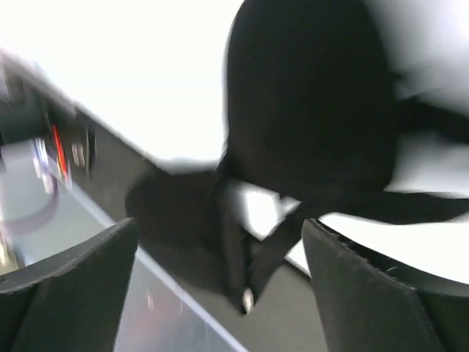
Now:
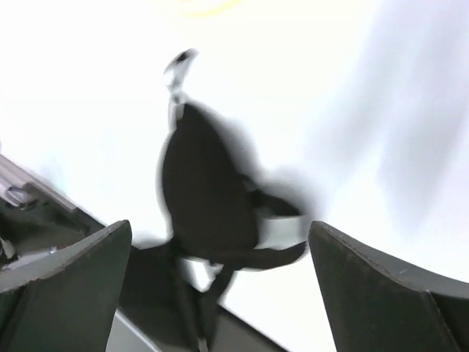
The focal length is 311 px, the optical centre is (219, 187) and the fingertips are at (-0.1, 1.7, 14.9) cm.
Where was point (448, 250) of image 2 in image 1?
out of view
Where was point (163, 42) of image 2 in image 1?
out of view
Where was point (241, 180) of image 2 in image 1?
[392, 80]
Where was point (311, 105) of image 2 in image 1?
out of view
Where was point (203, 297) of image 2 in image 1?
[257, 244]
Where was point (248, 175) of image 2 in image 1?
[409, 72]
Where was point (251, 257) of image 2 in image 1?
[372, 202]
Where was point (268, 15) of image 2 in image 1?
out of view
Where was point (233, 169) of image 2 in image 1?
[384, 63]
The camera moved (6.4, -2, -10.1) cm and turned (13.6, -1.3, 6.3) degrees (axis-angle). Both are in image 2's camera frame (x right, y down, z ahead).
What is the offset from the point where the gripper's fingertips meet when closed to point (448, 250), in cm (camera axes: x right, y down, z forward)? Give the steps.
Same point in image 1: out of view, so can't triangulate
Depth by eye: about 18.0 cm
Right of the camera: about 13.6 cm
Down from the camera: about 3.7 cm
From the fingertips = (right, down, depth) - fingertips = (13.6, 3.7, 18.0) - (-0.1, 1.7, 14.9) = (13.7, 2.0, 3.1) cm
Between the fingers? no
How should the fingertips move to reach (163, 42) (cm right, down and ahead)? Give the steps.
Same point in image 1: out of view, so can't triangulate
Depth by eye: about 28.3 cm
Right of the camera = (x - centre x) * depth / focal length = (163 - 219) * 28.3 / 311 = -5.1 cm
Down from the camera = (y - centre y) * depth / focal length = (42 - 187) * 28.3 / 311 = -13.2 cm
From the fingertips = (right, down, depth) - fingertips = (-5.1, -13.2, 28.3) - (-0.1, 1.7, 14.9) = (-5.0, -14.9, 13.4) cm
Between the fingers? no
